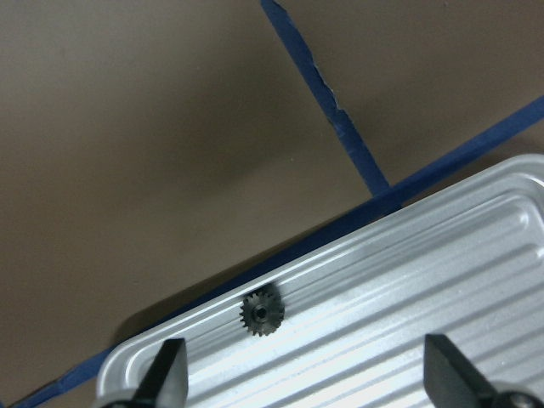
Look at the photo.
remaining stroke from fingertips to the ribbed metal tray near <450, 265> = 4 centimetres
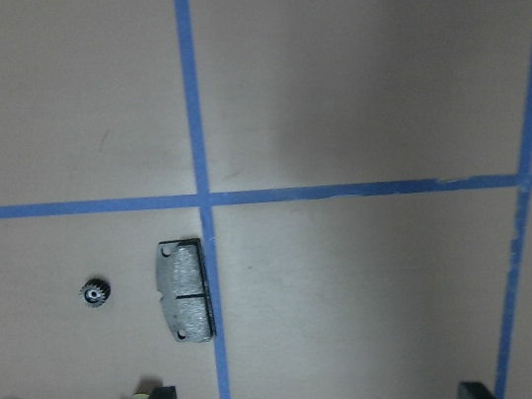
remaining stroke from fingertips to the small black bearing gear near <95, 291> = 25 centimetres
